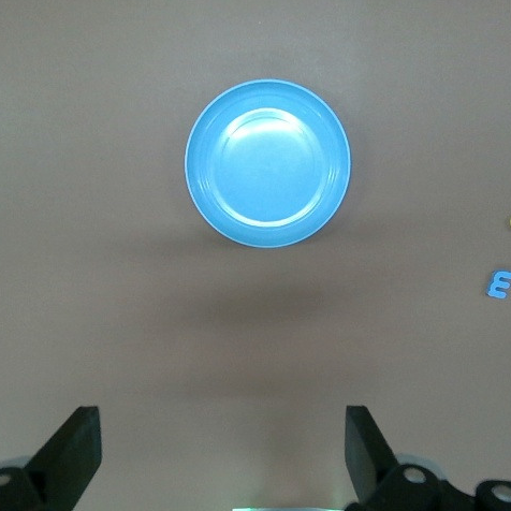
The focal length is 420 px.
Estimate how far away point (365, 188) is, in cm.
52.2
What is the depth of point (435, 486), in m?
0.100
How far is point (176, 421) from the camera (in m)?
0.616
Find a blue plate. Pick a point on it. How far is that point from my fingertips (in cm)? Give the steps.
Where the fingertips would meet: pixel (224, 415), depth: about 16.4 cm
Blue plate: pixel (266, 156), depth: about 51.0 cm
Ahead = object depth - fingertip depth = 51.0 - 16.4 = 34.6 cm
Right of the fingertips: about 3.1 cm
Down from the fingertips: about -18.7 cm
Straight-line distance = sqrt(ahead^2 + right^2 + down^2) = sqrt(34.6^2 + 3.1^2 + (-18.7)^2) = 39.5 cm
